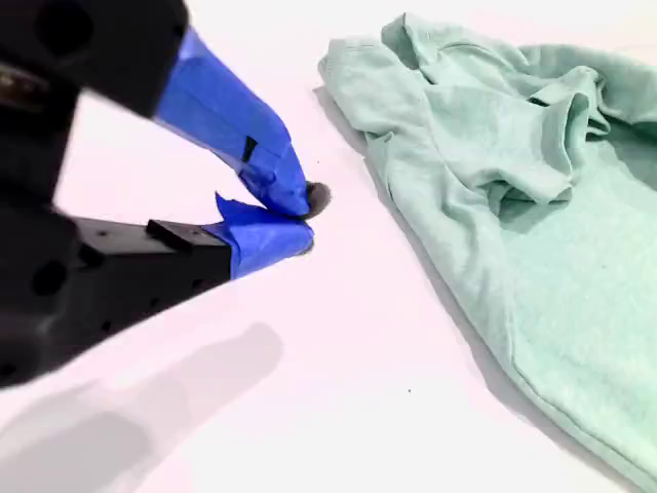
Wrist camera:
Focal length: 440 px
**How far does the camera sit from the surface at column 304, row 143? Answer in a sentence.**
The depth of the surface at column 304, row 143 is 23.9 centimeters.

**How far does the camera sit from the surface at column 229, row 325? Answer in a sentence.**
The depth of the surface at column 229, row 325 is 14.9 centimeters.

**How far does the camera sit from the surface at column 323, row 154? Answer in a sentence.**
The depth of the surface at column 323, row 154 is 23.1 centimeters.

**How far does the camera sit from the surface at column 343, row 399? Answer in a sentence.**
The depth of the surface at column 343, row 399 is 12.9 centimeters.

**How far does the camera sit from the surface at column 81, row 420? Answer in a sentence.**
The depth of the surface at column 81, row 420 is 12.5 centimeters.

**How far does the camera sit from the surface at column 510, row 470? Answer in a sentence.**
The depth of the surface at column 510, row 470 is 11.5 centimeters.

